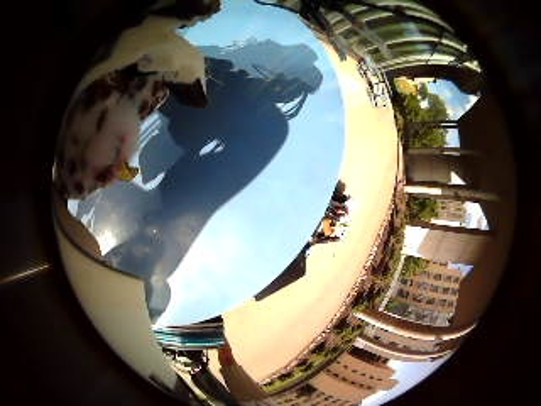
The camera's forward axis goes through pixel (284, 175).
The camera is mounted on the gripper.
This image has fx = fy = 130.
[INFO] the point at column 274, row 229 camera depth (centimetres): 23.6
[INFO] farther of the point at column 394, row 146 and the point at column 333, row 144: point at column 394, row 146
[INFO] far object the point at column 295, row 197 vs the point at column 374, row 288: point at column 374, row 288
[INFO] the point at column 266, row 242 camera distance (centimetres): 22.7
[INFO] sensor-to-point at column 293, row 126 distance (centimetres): 24.8
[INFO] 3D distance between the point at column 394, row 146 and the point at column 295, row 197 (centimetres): 648.8
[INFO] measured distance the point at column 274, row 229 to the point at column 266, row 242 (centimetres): 3.0
